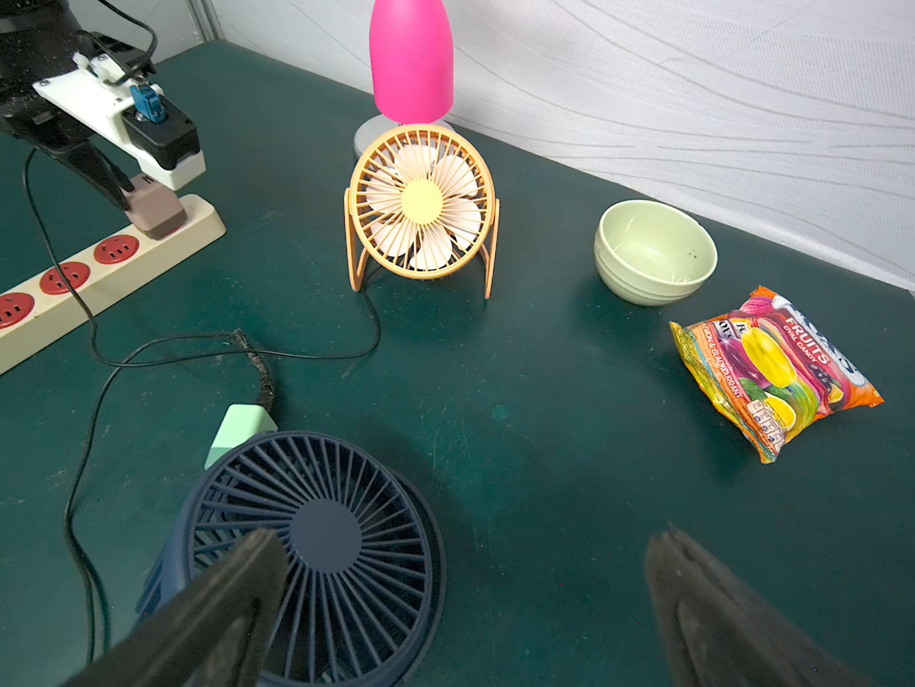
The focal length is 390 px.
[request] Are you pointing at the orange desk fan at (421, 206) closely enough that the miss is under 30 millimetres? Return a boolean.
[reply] False
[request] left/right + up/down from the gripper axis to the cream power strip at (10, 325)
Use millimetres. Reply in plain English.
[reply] To line the gripper up with the cream power strip at (10, 325) in its own frame, it should move 380 millimetres to the left and 50 millimetres down.
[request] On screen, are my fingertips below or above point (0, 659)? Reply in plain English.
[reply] The fingertips appear above point (0, 659) in the 2D image.
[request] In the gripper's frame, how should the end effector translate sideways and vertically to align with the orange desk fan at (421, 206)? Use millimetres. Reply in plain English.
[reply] The alignment correction needed for the orange desk fan at (421, 206) in the end effector's frame is 37 millimetres to the left and 28 millimetres up.
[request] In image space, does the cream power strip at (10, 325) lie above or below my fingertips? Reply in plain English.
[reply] In the camera image, the cream power strip at (10, 325) is above the fingertips.
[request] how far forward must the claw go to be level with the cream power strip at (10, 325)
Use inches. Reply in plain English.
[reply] The remaining forward travel before the fingers are even with the cream power strip at (10, 325) is 9 inches.
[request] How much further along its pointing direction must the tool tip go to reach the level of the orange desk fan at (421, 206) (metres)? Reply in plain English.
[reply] The gripper's remaining advance to be level with the orange desk fan at (421, 206) is 0.31 metres.
